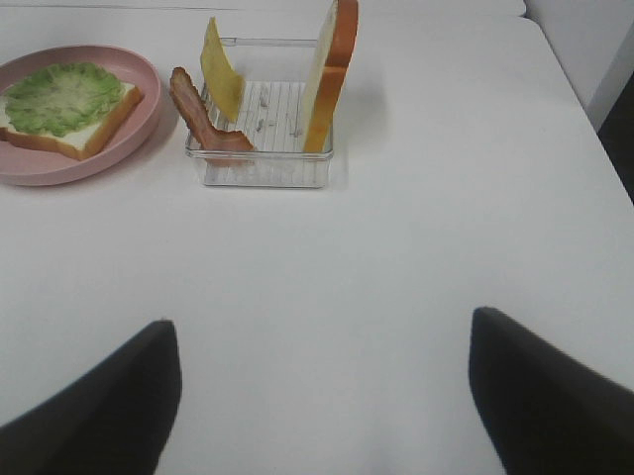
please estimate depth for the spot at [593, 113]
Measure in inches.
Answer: about 21.8 in
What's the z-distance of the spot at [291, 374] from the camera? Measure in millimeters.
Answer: about 356 mm
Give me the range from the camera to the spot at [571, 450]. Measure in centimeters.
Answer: about 7.8 cm
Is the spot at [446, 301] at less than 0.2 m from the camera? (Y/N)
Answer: N
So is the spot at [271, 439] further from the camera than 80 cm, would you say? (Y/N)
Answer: N
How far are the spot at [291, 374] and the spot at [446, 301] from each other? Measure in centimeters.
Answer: about 13.5 cm
